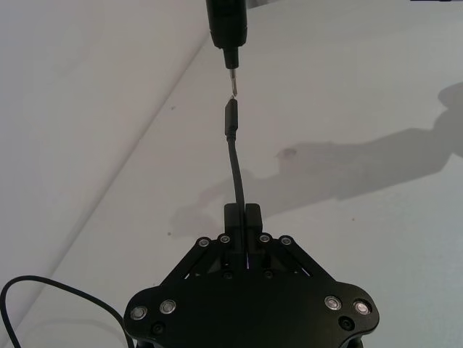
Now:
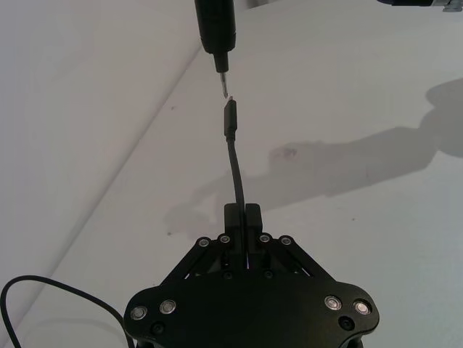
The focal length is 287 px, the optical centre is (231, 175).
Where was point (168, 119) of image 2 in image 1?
[169, 120]
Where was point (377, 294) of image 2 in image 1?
[379, 297]
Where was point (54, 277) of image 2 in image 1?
[54, 277]
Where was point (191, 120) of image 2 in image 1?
[192, 121]
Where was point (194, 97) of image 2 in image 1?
[196, 98]
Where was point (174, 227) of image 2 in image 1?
[175, 228]
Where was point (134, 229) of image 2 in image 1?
[135, 230]
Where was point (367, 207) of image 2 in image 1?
[369, 210]
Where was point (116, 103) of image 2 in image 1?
[118, 103]
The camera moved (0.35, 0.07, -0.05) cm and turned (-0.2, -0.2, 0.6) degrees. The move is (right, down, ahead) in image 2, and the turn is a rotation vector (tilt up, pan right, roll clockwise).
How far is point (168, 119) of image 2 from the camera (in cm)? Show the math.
In image 1: (169, 120)
Lens distortion: small
Corrected for the turn = (169, 120) rotated by (0.2, 0.2, -0.6) degrees = (169, 120)
Shift in x = 169 − 168 = 1 px, too small to triangulate
Estimated depth ≈ 51.4 cm
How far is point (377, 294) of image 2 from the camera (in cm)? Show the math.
In image 1: (379, 297)
Lens distortion: small
Corrected for the turn = (379, 297) rotated by (0.2, 0.2, -0.6) degrees = (381, 294)
Shift in x = 381 − 377 = 4 px, too small to triangulate
Estimated depth ≈ 23.1 cm
